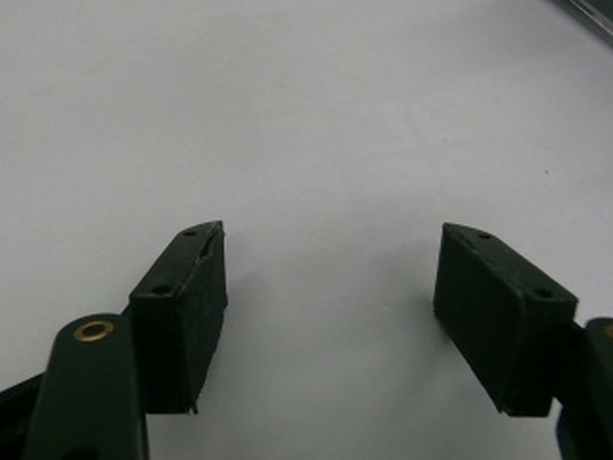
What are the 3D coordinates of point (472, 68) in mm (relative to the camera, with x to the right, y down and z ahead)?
(63, -61, 159)

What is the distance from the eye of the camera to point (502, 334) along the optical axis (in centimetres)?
7.1

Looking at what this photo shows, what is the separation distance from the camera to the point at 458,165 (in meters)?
0.135

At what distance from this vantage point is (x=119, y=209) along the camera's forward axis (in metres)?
0.122

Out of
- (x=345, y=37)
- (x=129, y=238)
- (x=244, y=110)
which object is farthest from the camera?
(x=345, y=37)

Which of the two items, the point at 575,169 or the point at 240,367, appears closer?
the point at 240,367

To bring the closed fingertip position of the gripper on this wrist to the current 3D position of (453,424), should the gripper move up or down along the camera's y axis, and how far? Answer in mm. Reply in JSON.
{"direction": "down", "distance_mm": 37}

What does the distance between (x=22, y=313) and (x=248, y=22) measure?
5.29 inches

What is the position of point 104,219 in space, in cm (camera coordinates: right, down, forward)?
(-6.0, -0.3, 12.0)

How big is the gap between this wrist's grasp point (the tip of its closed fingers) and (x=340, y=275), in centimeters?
0.6

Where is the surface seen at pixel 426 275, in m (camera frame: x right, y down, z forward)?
(0.033, 0.012, 0.115)

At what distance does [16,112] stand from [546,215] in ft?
0.581

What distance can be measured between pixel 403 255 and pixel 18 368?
0.103m

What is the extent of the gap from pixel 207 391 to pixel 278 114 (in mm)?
92

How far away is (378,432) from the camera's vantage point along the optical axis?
9.5 centimetres

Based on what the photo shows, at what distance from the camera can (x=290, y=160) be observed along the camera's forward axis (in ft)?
0.439

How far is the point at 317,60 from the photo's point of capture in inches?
6.23

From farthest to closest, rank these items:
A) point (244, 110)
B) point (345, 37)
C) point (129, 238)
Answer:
1. point (345, 37)
2. point (244, 110)
3. point (129, 238)

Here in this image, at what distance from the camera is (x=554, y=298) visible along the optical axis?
0.216ft

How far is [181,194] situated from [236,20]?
0.287 feet

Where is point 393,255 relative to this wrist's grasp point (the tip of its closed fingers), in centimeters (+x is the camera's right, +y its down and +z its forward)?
(1.9, 0.0, 0.4)

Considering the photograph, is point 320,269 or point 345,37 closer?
point 320,269

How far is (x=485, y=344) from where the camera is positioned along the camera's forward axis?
0.076 meters

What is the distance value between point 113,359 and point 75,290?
2.42 inches

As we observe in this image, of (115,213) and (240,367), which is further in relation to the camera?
(115,213)

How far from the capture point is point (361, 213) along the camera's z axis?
0.124m

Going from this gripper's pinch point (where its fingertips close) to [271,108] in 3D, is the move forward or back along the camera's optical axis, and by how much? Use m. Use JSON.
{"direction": "forward", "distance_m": 0.031}
